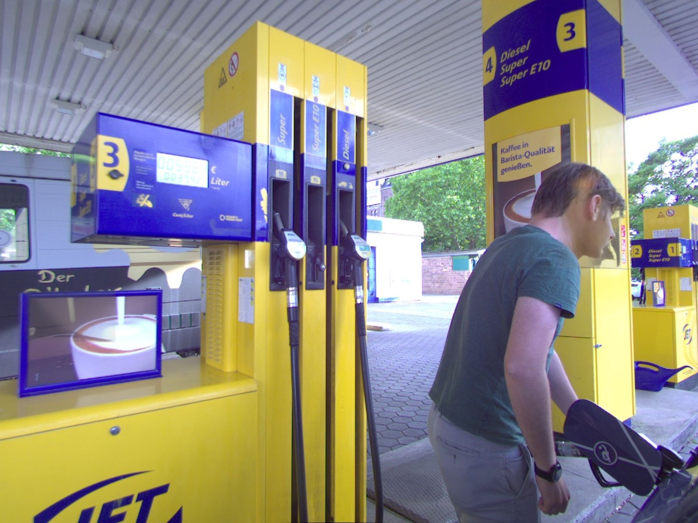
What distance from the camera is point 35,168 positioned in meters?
4.43

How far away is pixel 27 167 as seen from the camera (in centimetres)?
438

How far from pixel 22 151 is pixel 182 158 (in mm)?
4075

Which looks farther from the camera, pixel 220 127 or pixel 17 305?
pixel 17 305

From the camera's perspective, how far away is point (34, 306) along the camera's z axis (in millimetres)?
4278

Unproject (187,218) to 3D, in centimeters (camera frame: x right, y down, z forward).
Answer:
(-47, -12, 126)

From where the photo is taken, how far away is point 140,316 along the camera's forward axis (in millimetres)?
4924

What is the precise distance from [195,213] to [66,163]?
4.32m

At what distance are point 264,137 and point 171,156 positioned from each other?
51 centimetres

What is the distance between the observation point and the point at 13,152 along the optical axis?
14.3 feet

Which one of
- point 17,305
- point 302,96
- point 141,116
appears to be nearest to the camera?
point 141,116

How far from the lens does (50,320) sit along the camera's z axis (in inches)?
172

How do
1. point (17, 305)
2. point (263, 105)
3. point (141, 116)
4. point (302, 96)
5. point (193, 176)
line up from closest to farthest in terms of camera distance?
point (141, 116) < point (193, 176) < point (302, 96) < point (263, 105) < point (17, 305)

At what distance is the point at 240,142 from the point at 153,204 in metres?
0.34

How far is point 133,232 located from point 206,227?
0.73 ft

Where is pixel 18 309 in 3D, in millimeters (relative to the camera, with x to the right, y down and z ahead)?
(-3231, 450, 4164)

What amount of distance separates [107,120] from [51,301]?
388 cm

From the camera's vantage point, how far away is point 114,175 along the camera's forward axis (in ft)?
4.01

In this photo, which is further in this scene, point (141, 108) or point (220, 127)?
point (220, 127)

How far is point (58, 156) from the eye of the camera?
4604mm

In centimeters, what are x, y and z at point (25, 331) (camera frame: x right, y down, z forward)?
(-322, 67, 424)

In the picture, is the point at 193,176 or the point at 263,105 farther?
the point at 263,105

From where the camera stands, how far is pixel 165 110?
112cm
